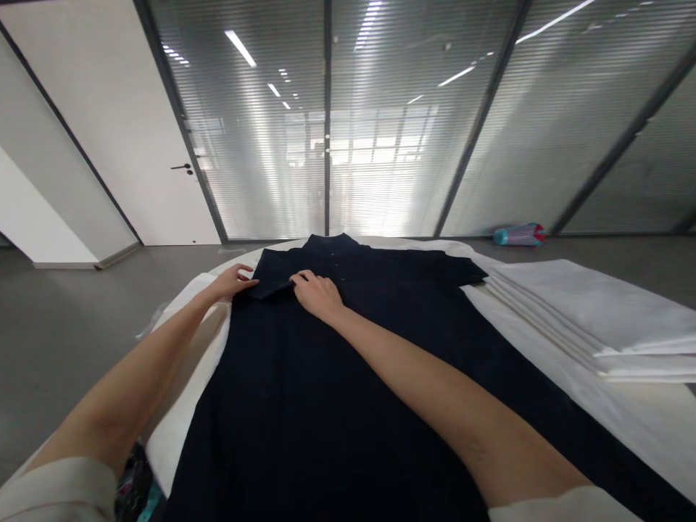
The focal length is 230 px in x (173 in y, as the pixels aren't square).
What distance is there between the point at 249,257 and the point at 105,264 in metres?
2.446

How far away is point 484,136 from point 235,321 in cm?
282.7

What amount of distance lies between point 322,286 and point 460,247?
0.445m

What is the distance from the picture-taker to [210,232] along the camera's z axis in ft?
6.790

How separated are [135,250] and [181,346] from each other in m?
2.826

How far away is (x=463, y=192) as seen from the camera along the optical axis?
2.285m

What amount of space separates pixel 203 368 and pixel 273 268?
30.0cm

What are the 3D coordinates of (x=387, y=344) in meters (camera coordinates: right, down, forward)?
(0.050, 0.146, 0.320)

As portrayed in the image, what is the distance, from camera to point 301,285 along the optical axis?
0.424 m

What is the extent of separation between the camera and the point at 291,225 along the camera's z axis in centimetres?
505.7

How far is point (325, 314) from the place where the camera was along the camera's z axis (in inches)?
15.51

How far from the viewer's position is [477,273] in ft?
1.911

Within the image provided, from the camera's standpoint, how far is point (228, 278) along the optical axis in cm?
41.6

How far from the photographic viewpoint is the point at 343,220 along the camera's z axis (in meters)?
4.159

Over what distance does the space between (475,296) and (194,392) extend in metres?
0.515

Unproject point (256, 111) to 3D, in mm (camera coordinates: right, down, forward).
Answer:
(-1142, -2486, 2720)

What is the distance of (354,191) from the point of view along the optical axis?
4142 mm

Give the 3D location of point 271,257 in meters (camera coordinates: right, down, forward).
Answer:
(-0.202, -0.014, 0.577)
